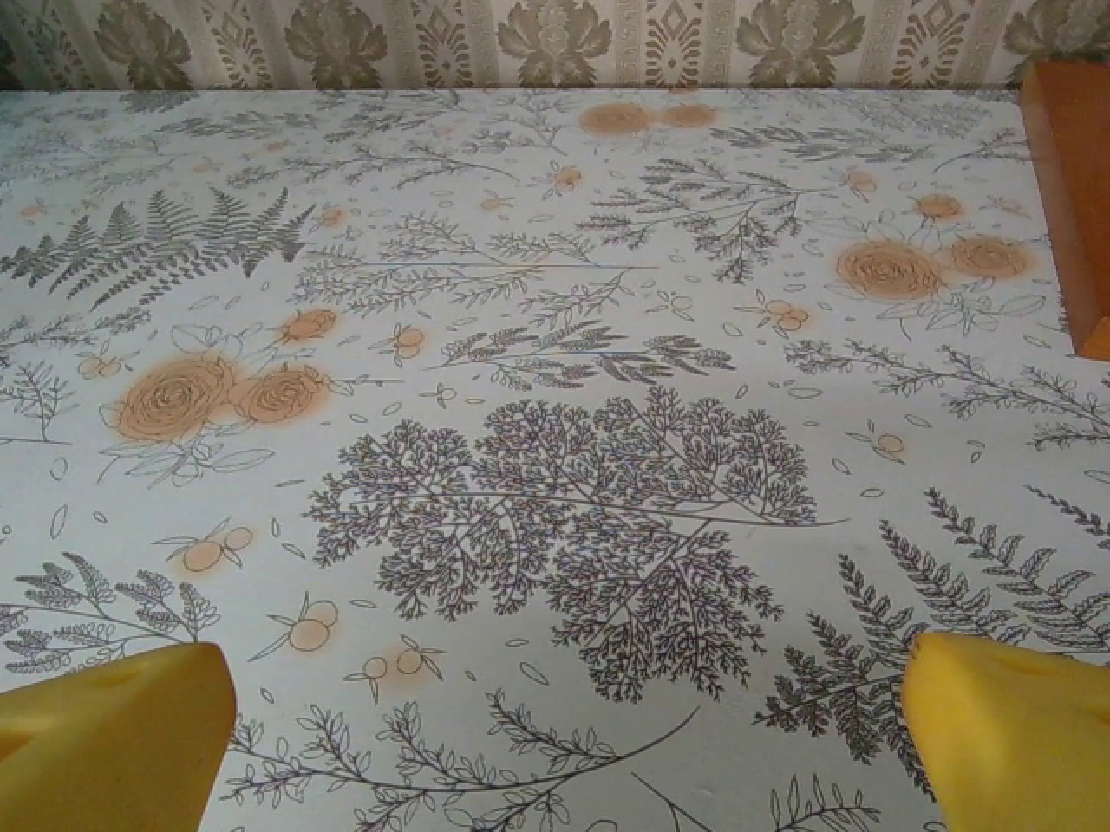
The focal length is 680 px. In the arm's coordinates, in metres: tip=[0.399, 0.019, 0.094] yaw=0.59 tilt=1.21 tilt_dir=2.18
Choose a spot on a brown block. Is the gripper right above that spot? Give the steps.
Brown block: pixel (1065, 96)
Where the gripper would land: (592, 821)
Offset right in the picture ≈ 0.245 m
Offset up in the picture ≈ 0.293 m
Picture right, in the arm's axes = (cos(yaw), sin(yaw)) = (cos(0.59), sin(0.59)) = (0.831, 0.556)
Picture up, in the arm's axes = (-sin(yaw), cos(yaw)) = (-0.556, 0.831)
Move = offset right × picture right + offset up × picture up = 0.245 × (0.831, 0.556) + 0.293 × (-0.556, 0.831) = (0.041, 0.380) m
New position = tip + move = (0.399, 0.019) + (0.041, 0.380) = (0.440, 0.399) m
Distance to move = √(0.041² + 0.380²) = 0.382 m
Lined up (within 0.02 m)? 0.382 ≥ 0.02, so no
